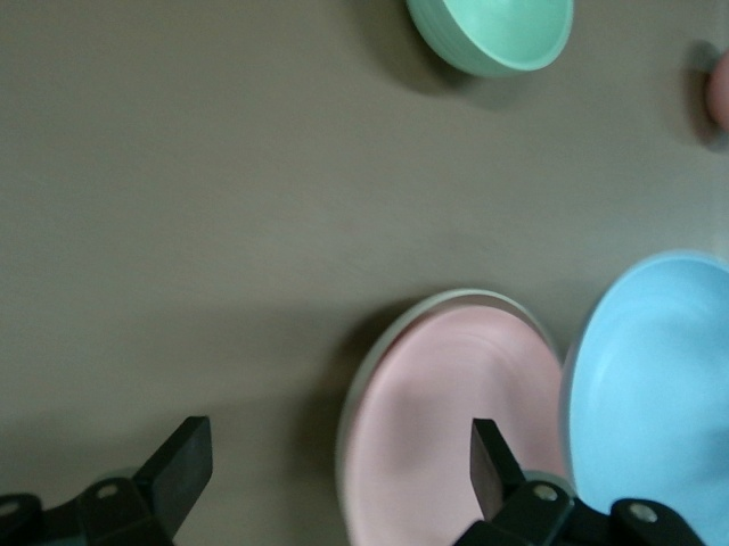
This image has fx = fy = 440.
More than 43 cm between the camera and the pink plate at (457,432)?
No

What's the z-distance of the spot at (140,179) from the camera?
22.4 cm

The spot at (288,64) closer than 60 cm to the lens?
Yes

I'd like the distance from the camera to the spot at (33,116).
20.2 cm

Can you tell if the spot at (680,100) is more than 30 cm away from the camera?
Yes

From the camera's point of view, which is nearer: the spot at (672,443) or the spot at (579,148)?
The spot at (672,443)

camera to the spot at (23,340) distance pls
19.8 cm

